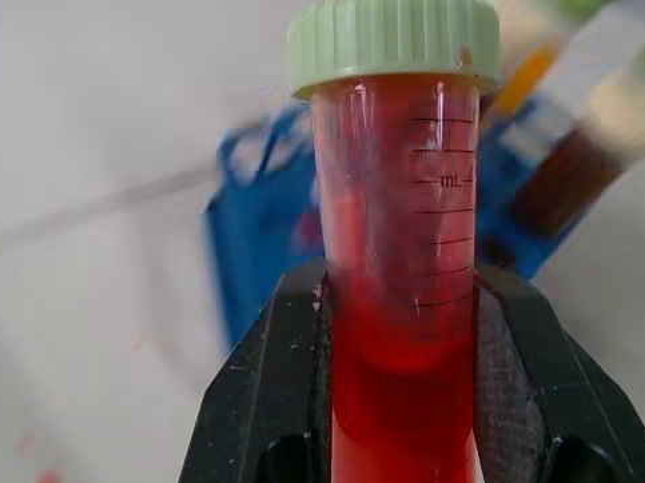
Query: Which is the closer of the two, pixel (315, 384) or pixel (120, 236)?
(A) pixel (120, 236)
(B) pixel (315, 384)
Result: B
Query: I want to know how far pixel (550, 159) is from the camera.
(A) 451 mm
(B) 217 mm
Result: B
Query: Need the farther of pixel (34, 336) and pixel (351, 236) from the camera.
(A) pixel (351, 236)
(B) pixel (34, 336)
Result: B
Query: Let me know the depth of pixel (474, 264).
(A) 95 mm
(B) 191 mm
Result: A
Query: How far off is pixel (419, 207) from whoever took this picture?
(A) 53 mm
(B) 80 mm
Result: B
Query: what's the real distance pixel (315, 384) to pixel (351, 236)
(A) 26 mm
(B) 56 mm
Result: A
Query: Taking depth into account, what's the distance between pixel (419, 207) and pixel (120, 236)?
(A) 79 mm
(B) 52 mm
(C) 179 mm
(D) 119 mm
Result: C
